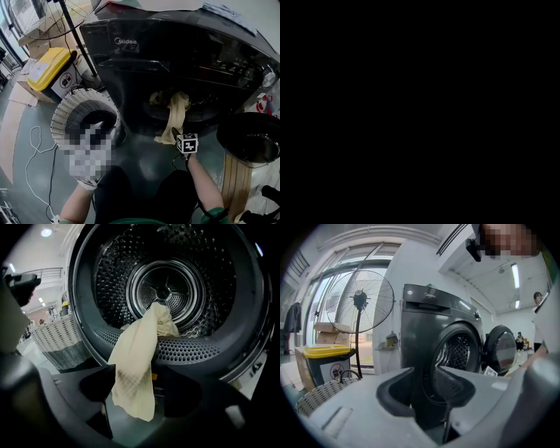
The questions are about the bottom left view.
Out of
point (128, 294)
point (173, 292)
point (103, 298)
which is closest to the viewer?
point (103, 298)

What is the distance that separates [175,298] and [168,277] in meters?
0.153

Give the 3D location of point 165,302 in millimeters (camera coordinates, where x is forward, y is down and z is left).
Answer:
(424, -224, -184)

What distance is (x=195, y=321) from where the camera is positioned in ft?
1.195

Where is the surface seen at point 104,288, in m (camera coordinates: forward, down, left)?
(0.289, -0.248, 0.186)

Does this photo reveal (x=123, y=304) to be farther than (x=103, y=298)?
Yes

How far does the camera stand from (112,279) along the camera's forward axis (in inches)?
11.89

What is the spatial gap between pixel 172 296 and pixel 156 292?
0.374ft

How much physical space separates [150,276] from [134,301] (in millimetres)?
224

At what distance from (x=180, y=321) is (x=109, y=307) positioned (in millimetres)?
467

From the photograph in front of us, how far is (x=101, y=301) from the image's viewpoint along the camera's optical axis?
29.8 centimetres

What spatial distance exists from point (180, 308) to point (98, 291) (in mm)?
505

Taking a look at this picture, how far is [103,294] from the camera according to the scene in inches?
11.76

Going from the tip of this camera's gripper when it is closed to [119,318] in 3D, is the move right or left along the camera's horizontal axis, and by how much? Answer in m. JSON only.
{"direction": "left", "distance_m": 0.117}

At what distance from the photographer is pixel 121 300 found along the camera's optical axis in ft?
1.434

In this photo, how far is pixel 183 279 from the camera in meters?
0.304

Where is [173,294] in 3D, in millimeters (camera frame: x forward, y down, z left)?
(378, -271, -235)

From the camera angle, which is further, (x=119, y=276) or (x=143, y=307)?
(x=143, y=307)

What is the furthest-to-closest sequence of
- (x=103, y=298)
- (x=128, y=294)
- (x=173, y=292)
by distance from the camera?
(x=128, y=294), (x=173, y=292), (x=103, y=298)

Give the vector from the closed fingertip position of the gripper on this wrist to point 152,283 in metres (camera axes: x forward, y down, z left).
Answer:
(0.296, -0.415, -0.103)

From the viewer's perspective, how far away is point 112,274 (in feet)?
0.940

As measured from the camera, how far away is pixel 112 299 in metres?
0.360

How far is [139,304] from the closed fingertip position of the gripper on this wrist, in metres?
0.487

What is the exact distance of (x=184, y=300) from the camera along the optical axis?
1.191 ft

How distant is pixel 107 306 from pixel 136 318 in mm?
252

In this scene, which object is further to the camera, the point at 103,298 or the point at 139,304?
the point at 139,304
